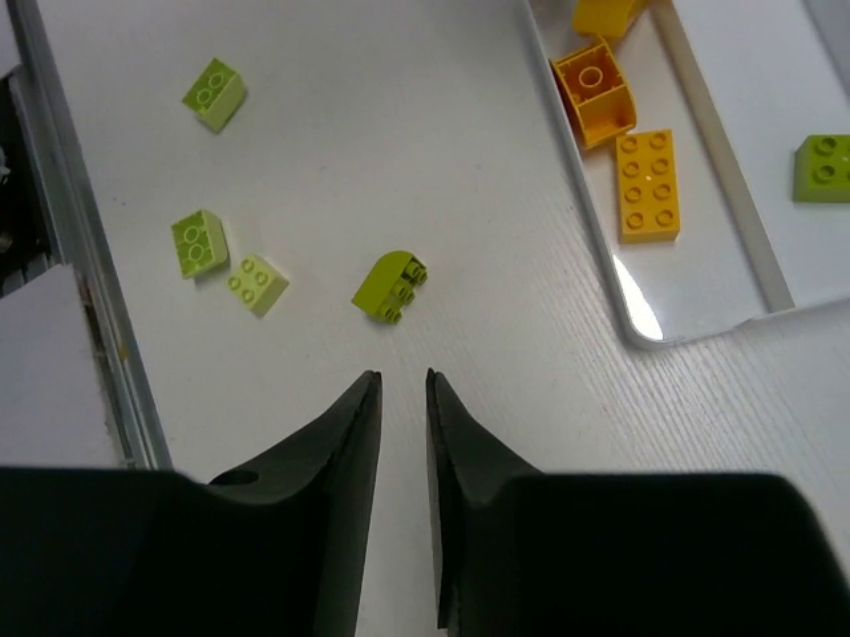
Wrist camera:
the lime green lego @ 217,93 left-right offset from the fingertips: left 17 cm
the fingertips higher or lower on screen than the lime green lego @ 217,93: lower
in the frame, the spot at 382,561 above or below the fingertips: below
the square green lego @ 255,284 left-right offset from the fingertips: left 12 cm
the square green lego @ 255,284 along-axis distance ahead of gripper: 18 cm
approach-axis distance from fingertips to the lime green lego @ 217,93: 33 cm
